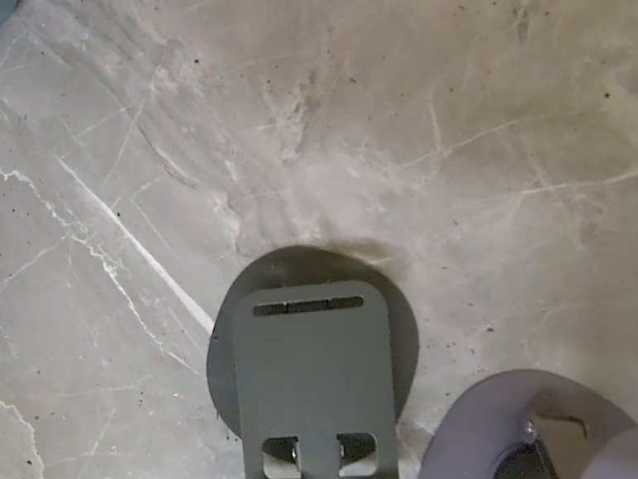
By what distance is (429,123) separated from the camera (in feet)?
0.838

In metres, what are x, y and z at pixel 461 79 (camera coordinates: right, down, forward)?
(0.052, -0.057, 0.259)

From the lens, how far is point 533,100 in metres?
0.261

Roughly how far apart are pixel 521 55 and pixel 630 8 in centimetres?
4.1

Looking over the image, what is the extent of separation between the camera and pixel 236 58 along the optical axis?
25.2cm

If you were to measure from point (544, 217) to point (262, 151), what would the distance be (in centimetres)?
11.2

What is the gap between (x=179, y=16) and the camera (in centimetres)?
25.2

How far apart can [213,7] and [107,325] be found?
0.136 m

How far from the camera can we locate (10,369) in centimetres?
22.1

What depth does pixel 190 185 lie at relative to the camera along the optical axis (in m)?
0.242

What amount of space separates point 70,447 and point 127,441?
0.087 feet

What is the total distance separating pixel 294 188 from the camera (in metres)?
0.246

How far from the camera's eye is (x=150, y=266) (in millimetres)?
235

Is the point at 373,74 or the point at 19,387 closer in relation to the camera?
the point at 19,387

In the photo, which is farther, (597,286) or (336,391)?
(597,286)

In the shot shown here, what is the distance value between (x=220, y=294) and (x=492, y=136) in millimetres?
122

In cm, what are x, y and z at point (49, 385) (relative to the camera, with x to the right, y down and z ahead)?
(-11.8, 5.9, 22.2)

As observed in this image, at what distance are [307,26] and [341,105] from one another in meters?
0.035

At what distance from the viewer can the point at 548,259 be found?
0.251 meters

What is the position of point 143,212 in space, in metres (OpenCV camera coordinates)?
(-0.076, -0.011, 0.238)

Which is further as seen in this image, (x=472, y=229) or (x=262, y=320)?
(x=472, y=229)
